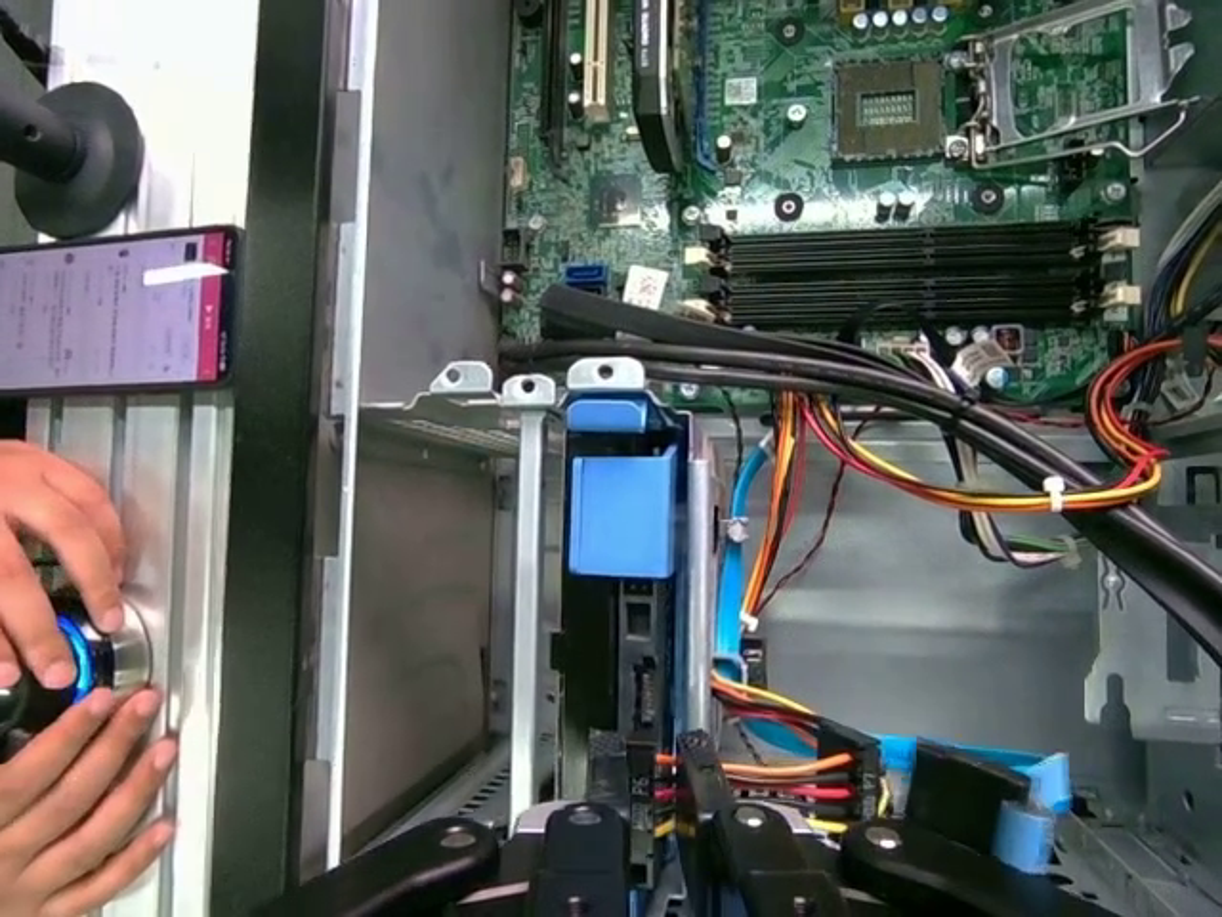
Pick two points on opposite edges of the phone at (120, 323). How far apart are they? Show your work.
Actual size ≈ 7.8 cm
Endpoints: (114, 237), (125, 389)
Apparent size = √((125 - 114)² + (389 - 237)²) = 152 px
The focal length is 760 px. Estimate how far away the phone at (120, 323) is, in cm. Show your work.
Depth = focal length × actual size / apparent size = 760 × 7.8 / 152 = 39.0 cm
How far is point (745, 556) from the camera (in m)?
0.287
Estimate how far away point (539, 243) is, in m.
0.324
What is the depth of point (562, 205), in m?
0.323
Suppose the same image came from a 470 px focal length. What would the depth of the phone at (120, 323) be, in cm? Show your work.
Depth = focal length × actual size / apparent size = 470 × 7.8 / 152 = 24.1 cm
